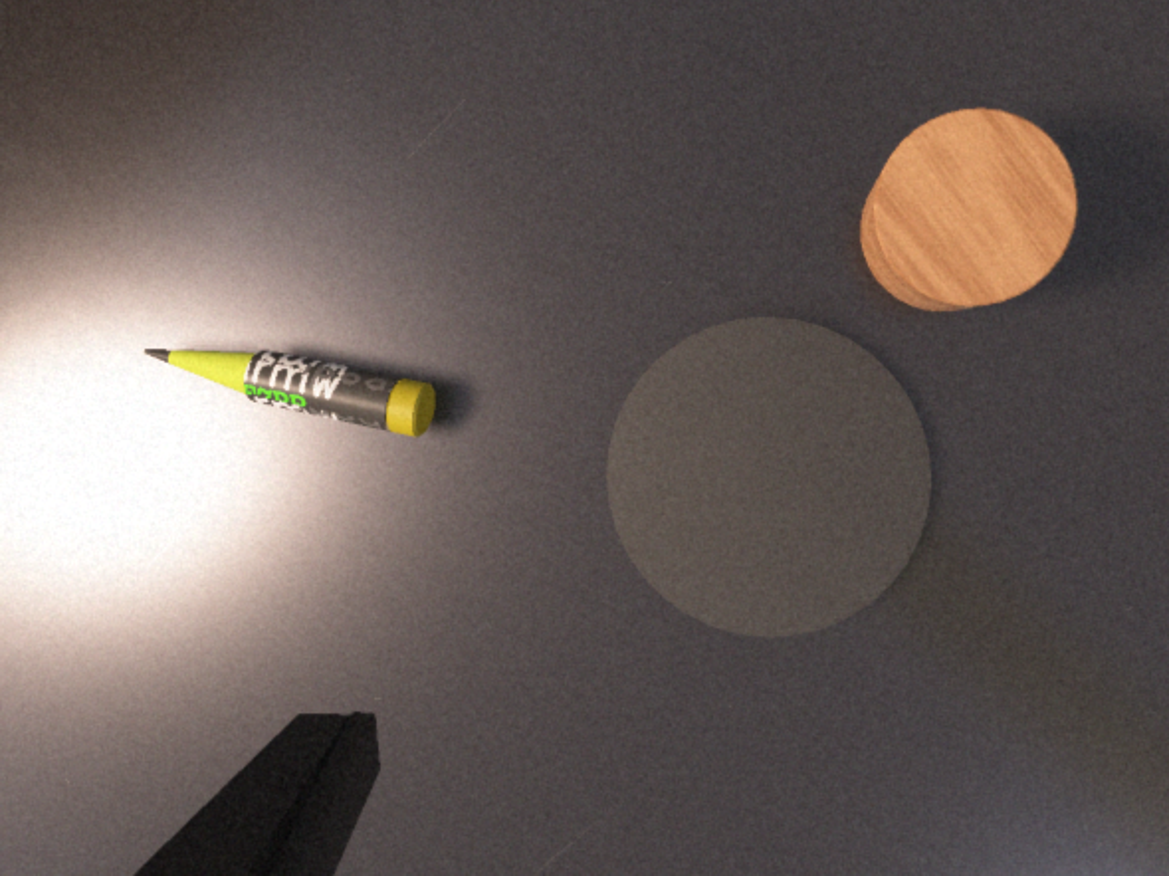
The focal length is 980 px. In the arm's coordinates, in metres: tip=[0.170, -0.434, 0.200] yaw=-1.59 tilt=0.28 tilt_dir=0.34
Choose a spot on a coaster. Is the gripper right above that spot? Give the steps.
Coaster: at (769, 476)
Going straight down, the gripper lands at: (785, 460)
Error right in the picture ~ -0.005 m
Error up in the picture ~ -0.005 m
Picture right, in the arm's axes = (cos(yaw), sin(yaw)) = (cos(-1.59), sin(-1.59)) = (-0.019, -1.000)
Picture up, in the arm's axes = (-sin(yaw), cos(yaw)) = (1.000, -0.019)
Move = error right * picture right + error up * picture up = -0.005 * (-0.019, -1.000) + (-0.005) * (1.000, -0.019) = (-0.005, 0.005) m
Target = tip + move = (0.170, -0.434) + (-0.005, 0.005) = (0.165, -0.429) m
Distance to move = sqrt((-0.005)**2 + 0.005**2) = 0.007 m
Lined up (within 0.02 m)? 0.007 < 0.02, so yes
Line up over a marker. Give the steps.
Marker: at (314, 387)
Going straight down, the gripper lands at: (785, 460)
Error right in the picture ~ -0.151 m
Error up in the picture ~ 0.019 m
Picture right, in the arm's axes = (cos(yaw), sin(yaw)) = (cos(-1.59), sin(-1.59)) = (-0.019, -1.000)
Picture up, in the arm's axes = (-sin(yaw), cos(yaw)) = (1.000, -0.019)
Move = error right * picture right + error up * picture up = -0.151 * (-0.019, -1.000) + 0.019 * (1.000, -0.019) = (0.022, 0.151) m
Target = tip + move = (0.170, -0.434) + (0.022, 0.151) = (0.192, -0.283) m
Distance to move = sqrt(0.022**2 + 0.151**2) = 0.153 m
Lined up before the move (within 0.02 m)? 0.153 >= 0.02, so no
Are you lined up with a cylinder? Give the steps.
Cylinder: at (969, 211)
Going straight down, the gripper lands at: (785, 460)
Error right in the picture ~ 0.045 m
Error up in the picture ~ 0.073 m
Picture right, in the arm's axes = (cos(yaw), sin(yaw)) = (cos(-1.59), sin(-1.59)) = (-0.019, -1.000)
Picture up, in the arm's axes = (-sin(yaw), cos(yaw)) = (1.000, -0.019)
Move = error right * picture right + error up * picture up = 0.045 * (-0.019, -1.000) + 0.073 * (1.000, -0.019) = (0.072, -0.046) m
Target = tip + move = (0.170, -0.434) + (0.072, -0.046) = (0.242, -0.480) m
Distance to move = sqrt(0.072**2 + (-0.046)**2) = 0.085 m
Lined up (within 0.02 m)? 0.085 >= 0.02, so no
